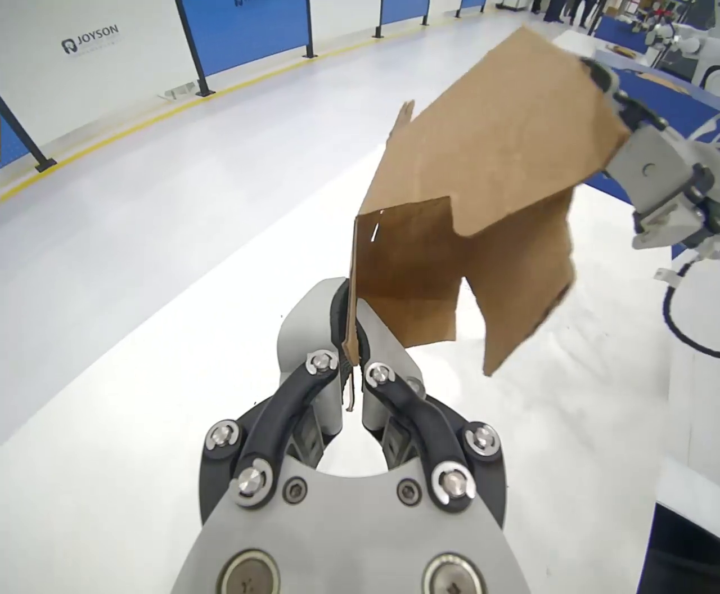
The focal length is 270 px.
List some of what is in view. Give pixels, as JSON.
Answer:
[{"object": "carton", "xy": [489, 168]}]

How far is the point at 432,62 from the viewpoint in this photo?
2.949m

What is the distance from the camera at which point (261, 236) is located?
0.427 meters

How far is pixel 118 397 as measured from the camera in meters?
0.286

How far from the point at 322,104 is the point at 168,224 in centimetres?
170.4

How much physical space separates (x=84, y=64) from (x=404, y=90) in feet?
8.263

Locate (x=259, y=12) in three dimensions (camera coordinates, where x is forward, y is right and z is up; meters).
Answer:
(2.286, -0.846, 2.705)

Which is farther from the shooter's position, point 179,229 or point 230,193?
point 230,193

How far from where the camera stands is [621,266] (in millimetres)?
412

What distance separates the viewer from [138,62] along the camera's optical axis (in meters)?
1.834

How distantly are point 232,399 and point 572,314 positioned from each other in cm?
45.4

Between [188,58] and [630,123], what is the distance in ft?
10.251

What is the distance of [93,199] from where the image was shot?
60.35 inches

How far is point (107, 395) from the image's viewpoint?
0.941ft

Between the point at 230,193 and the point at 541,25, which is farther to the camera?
the point at 541,25

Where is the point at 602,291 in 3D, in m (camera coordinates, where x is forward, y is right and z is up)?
(0.384, 0.378, 0.019)

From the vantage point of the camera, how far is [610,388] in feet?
1.003

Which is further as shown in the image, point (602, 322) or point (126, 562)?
point (602, 322)
